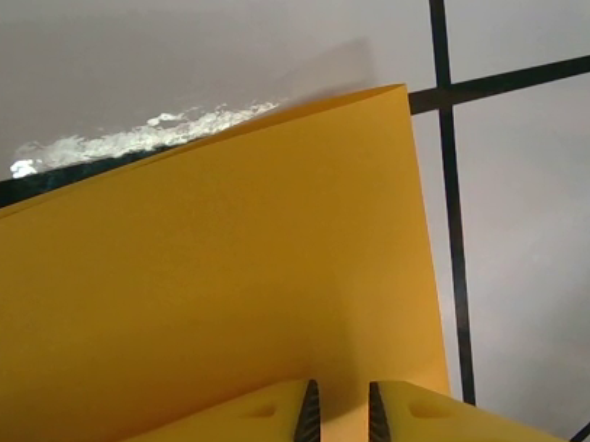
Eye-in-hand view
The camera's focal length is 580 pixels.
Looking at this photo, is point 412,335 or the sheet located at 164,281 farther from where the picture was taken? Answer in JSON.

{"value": "point 412,335"}

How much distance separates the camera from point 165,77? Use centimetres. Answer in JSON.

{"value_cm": 7.5}

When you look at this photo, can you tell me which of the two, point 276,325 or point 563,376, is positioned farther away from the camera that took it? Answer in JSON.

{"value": "point 563,376"}

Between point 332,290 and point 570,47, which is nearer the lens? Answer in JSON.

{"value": "point 332,290"}

